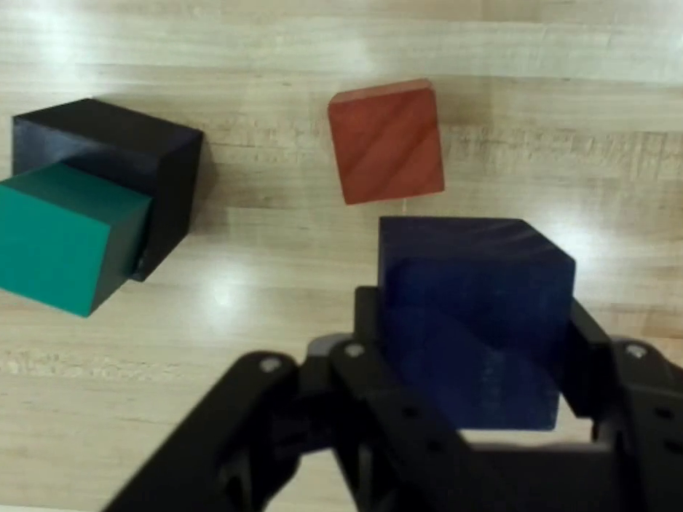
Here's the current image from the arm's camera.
**Laying a cloth over one half of the frame, right or left, which half leaves the green block at pixel [66, 221] uncovered?**
right

**If objects are stored in an array ordered by image column, with index 0 at the left, which gets the last index: the green block at pixel [66, 221] or the orange block at pixel [384, 117]?**
the orange block

**In a horizontally flipped, selfie-style version of this photo, is the black cube at pixel [115, 143] on the right or left?**
right

**Which side edge of the image does the orange block at pixel [384, 117] manage to be nearer to than the black cube at pixel [115, 143], left or right?**
right

